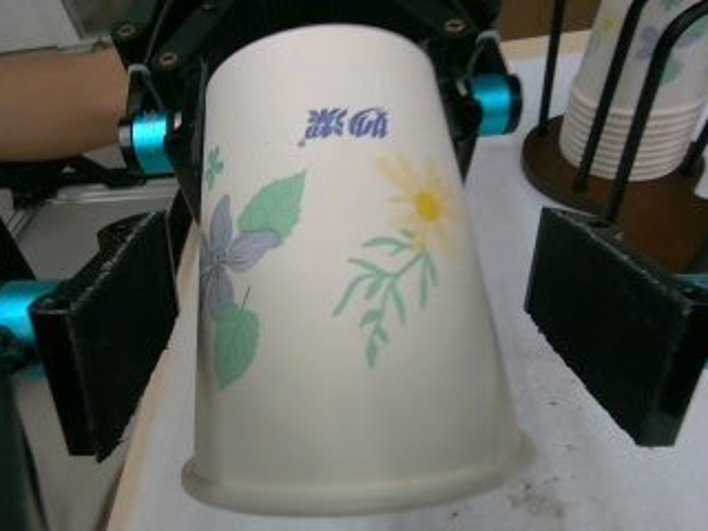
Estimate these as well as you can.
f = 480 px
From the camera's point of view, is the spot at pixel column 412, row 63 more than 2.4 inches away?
Yep.
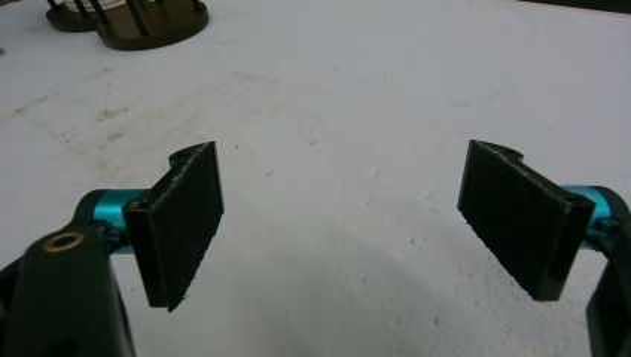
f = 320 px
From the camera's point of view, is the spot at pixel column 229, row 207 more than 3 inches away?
Yep.
